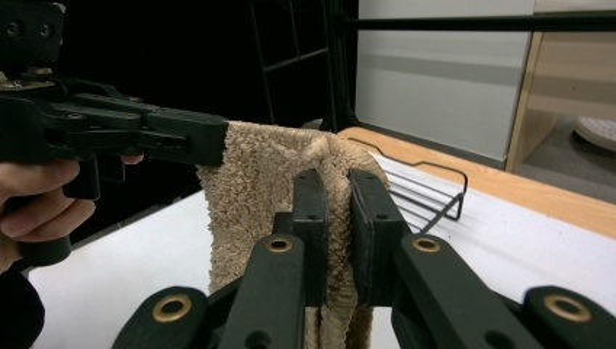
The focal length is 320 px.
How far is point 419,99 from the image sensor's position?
1.579 m

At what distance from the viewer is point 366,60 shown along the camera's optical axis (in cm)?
171.6

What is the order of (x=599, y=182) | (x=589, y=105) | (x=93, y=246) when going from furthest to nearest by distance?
(x=599, y=182) > (x=589, y=105) > (x=93, y=246)

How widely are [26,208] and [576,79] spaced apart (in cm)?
150.8

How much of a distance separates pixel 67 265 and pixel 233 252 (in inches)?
14.48

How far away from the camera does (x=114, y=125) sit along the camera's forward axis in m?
0.152

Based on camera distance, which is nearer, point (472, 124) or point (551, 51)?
point (551, 51)

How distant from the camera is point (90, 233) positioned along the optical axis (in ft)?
4.397

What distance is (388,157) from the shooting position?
0.536 metres

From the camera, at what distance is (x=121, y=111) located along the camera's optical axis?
0.171 meters

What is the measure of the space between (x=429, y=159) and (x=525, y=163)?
1269mm

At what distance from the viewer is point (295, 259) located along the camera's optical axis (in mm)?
64

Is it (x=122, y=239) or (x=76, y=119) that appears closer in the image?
(x=76, y=119)

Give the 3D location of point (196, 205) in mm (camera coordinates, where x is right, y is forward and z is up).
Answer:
(-170, 487, -49)

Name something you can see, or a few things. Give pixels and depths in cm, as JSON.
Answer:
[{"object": "towel", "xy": [253, 197], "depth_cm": 15.4}]

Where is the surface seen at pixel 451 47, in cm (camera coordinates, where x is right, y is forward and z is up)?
(62.2, 135.9, 54.9)

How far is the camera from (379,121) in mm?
1812

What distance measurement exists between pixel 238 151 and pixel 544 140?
1.950m
